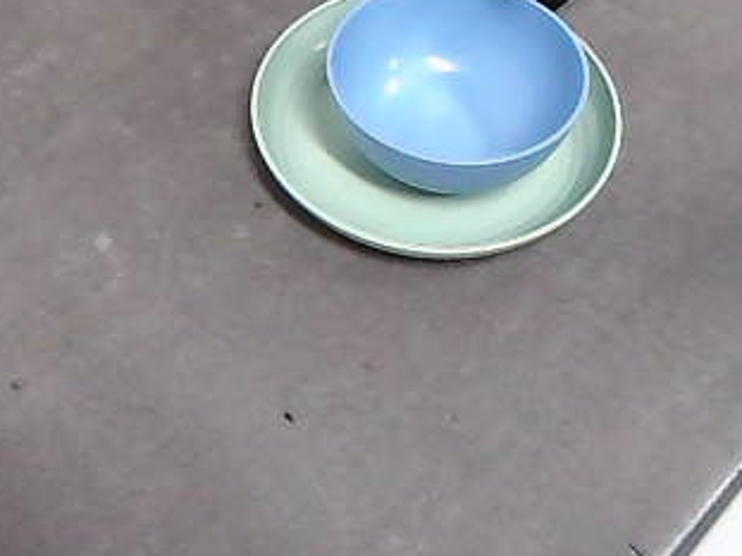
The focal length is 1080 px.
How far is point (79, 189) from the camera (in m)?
0.565
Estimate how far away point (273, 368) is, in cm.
49.8
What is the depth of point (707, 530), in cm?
45.9
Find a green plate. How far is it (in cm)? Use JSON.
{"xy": [308, 153], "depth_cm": 57.4}
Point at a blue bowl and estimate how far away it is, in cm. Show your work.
Location: (456, 77)
Edge pixels: (330, 85), (588, 85)
Size in the image = 588 - 330 = 258 px
True size: about 13.6 cm
Depth = focal length * true size / size in the image = 1080 * 13.6 / 258 = 56.9 cm
